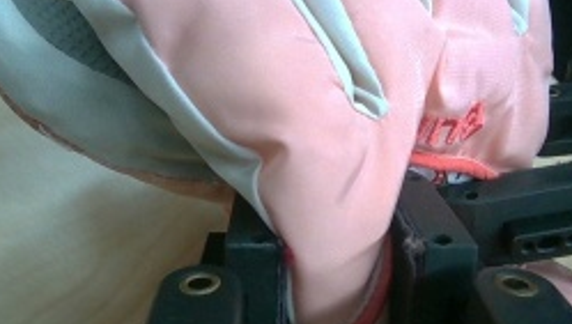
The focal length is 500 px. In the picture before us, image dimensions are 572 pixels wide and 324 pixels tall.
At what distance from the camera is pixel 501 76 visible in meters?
0.100

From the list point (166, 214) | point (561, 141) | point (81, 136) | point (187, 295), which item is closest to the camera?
point (187, 295)

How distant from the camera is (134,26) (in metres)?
0.072

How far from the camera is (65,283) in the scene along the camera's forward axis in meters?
0.164

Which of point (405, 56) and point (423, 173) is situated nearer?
point (405, 56)

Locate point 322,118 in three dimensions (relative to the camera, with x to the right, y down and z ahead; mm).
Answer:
(6, -7, 77)

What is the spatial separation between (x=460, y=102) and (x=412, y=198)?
2.2cm

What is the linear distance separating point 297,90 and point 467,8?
0.044 metres

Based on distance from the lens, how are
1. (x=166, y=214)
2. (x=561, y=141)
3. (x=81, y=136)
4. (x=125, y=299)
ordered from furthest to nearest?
(x=166, y=214) > (x=125, y=299) > (x=561, y=141) > (x=81, y=136)

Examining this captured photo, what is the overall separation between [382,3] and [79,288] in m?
0.138

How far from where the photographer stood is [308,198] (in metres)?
0.078

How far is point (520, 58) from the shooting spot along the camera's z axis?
4.06 inches

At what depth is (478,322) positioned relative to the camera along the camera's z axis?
67 mm

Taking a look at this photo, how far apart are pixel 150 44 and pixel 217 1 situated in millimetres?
11

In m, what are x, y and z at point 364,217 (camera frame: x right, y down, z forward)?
(0.013, 0.009, 0.084)

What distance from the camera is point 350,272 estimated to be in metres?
0.085

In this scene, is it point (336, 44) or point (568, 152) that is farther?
point (568, 152)

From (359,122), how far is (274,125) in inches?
0.60

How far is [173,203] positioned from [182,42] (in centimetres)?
13.4

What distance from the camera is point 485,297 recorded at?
67mm

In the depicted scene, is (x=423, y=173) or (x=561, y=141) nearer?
(x=423, y=173)

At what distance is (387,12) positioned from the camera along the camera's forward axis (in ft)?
0.271

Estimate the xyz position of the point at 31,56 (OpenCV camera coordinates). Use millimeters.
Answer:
(-43, -18, 85)
